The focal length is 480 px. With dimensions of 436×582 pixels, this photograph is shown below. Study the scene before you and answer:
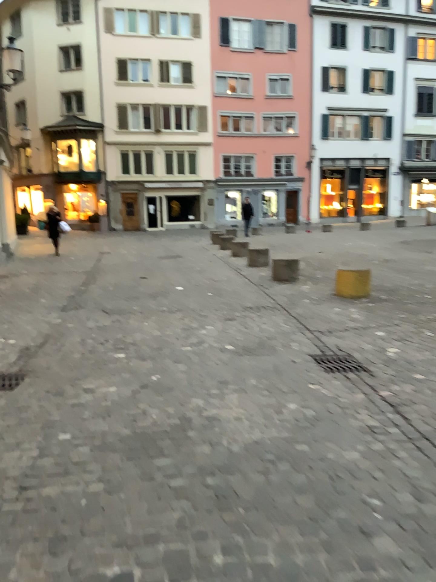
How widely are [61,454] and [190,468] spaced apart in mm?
774

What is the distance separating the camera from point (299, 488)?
2309 millimetres

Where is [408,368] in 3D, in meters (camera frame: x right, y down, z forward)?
(1.64, 0.71, 4.14)

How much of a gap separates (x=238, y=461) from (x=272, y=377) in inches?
56.6

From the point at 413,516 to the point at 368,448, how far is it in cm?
64

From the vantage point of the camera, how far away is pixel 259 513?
2111 millimetres

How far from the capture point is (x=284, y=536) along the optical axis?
1.96m

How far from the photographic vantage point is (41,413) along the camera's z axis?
3348mm

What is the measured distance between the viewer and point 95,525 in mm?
2076

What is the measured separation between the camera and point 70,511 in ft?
7.18

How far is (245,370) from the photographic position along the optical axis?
4.14m

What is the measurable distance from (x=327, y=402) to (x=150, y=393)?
1.30 m

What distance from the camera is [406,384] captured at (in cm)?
377

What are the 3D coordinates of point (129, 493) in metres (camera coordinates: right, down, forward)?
(-0.42, 0.99, 2.31)

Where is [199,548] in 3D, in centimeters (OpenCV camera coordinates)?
(-7, 103, 190)

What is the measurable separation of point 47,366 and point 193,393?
1635 mm

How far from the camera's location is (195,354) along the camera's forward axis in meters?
4.61
